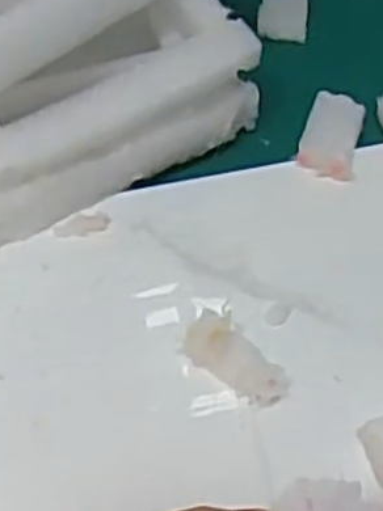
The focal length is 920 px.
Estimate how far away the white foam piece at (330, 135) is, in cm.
49.6
